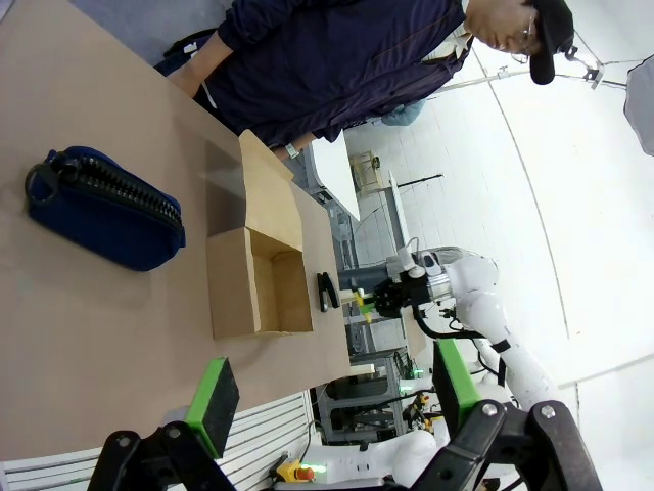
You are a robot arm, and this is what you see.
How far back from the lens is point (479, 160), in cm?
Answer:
About 430.5 centimetres from the camera.
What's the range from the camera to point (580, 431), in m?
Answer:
Roughly 3.081 metres.
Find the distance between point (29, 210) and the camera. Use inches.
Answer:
Looks like 12.4 inches.
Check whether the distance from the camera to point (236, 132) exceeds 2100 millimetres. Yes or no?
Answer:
No.
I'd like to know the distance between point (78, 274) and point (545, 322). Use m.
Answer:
About 4.282 metres.
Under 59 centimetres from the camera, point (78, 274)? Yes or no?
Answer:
Yes.
